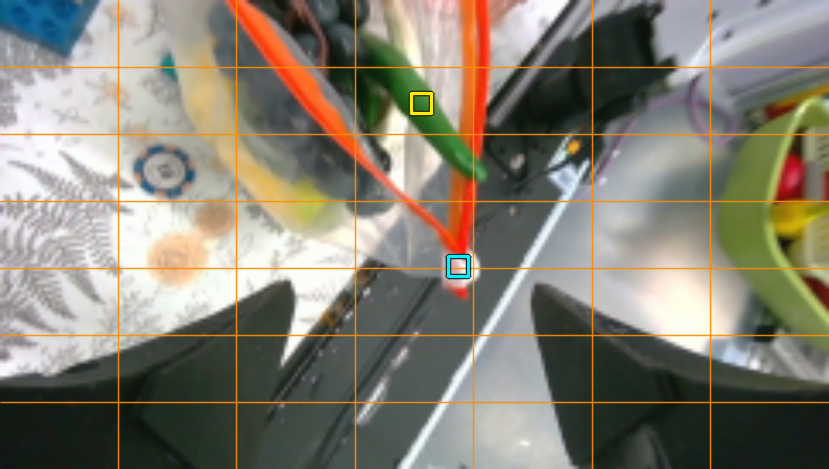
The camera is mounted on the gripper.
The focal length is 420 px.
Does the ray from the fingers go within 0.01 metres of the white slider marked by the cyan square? No
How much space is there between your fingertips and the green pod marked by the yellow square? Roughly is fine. Around 0.08 metres
